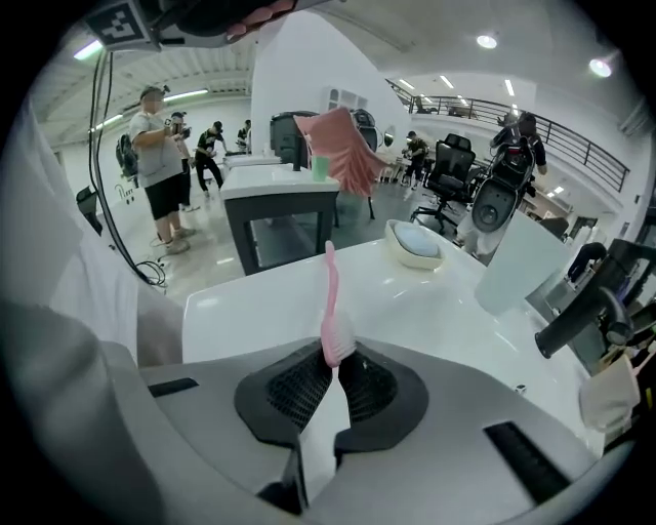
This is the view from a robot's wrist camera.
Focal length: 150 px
Is the point at x=238, y=265 nearer to the point the photo was taken from than the point at x=193, y=231?
a) Yes b) No
a)
The point at x=237, y=174 from the point at x=451, y=154, distance?
a) 7.26 m b) 3.99 m c) 13.19 m d) 2.20 m
d)
How far are the point at x=255, y=217 and the point at x=395, y=205 from each other?
a) 2.07 m b) 3.76 m c) 6.84 m
a)
